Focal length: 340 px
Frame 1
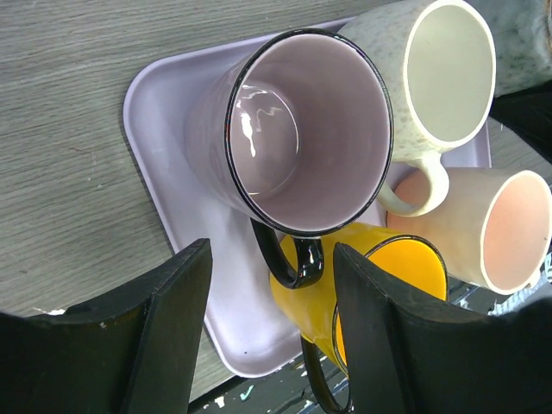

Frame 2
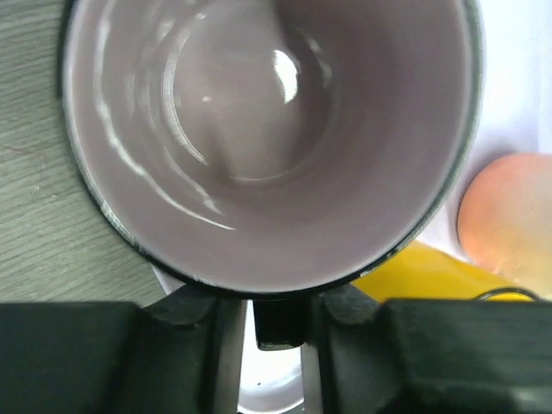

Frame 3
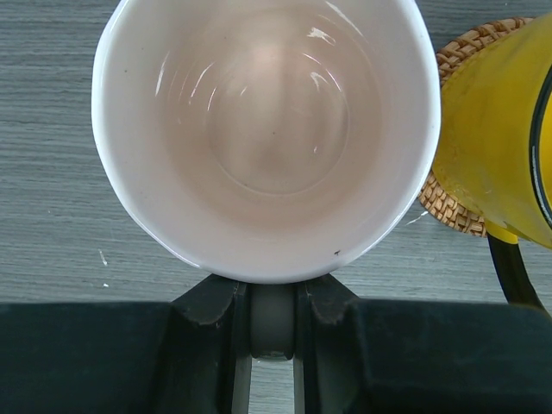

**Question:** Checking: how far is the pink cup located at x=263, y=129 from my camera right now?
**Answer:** 142mm

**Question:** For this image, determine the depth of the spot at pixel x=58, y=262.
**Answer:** 200mm

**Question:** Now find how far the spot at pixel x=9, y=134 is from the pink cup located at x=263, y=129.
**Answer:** 149mm

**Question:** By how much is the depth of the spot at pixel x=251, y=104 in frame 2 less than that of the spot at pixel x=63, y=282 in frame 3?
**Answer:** 52mm

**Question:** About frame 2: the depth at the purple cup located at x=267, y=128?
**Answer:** 155mm

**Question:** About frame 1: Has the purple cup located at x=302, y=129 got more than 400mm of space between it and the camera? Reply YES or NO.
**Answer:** NO

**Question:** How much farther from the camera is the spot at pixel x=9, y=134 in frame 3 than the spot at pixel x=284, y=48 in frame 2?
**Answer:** 41mm

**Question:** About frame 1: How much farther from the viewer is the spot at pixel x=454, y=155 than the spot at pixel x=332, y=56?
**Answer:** 167mm

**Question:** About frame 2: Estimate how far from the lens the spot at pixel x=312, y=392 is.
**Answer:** 81mm

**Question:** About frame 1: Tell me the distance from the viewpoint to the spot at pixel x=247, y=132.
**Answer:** 217mm

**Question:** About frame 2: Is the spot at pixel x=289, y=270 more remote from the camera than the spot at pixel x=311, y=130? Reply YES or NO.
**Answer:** NO

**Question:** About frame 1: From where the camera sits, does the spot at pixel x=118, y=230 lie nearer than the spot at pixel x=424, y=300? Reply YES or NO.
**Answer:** NO

